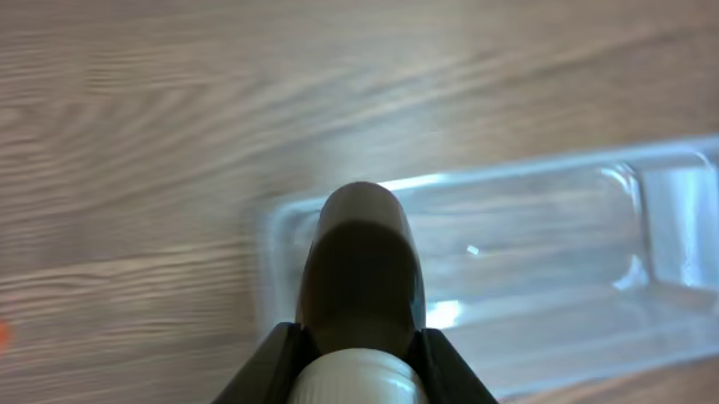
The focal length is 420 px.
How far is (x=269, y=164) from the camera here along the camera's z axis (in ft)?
1.064

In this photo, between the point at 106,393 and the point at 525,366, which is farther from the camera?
the point at 525,366

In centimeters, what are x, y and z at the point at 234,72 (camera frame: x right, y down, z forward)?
(-9.7, -10.1, 32.1)

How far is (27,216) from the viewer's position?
0.306 m

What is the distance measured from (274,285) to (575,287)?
25.0cm

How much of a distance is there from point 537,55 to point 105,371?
0.426 m

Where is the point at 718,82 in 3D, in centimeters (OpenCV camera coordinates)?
(31.5, -10.5, 36.1)

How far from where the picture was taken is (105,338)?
313 mm

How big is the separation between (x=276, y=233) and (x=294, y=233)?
0.014 metres

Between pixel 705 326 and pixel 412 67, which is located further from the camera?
pixel 705 326

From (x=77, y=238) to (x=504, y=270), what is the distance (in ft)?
1.102

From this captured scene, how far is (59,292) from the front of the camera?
1.014 feet

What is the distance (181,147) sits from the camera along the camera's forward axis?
317mm

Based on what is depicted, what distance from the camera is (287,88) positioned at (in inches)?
12.80

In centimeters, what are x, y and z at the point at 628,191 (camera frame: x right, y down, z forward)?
(23.1, -0.9, 35.5)

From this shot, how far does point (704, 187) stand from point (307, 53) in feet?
1.182

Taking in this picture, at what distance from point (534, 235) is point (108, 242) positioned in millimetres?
338

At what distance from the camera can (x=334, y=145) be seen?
0.329 meters

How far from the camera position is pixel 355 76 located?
0.330 metres

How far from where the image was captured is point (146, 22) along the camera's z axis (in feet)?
1.029

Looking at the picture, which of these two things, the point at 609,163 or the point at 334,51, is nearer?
the point at 334,51
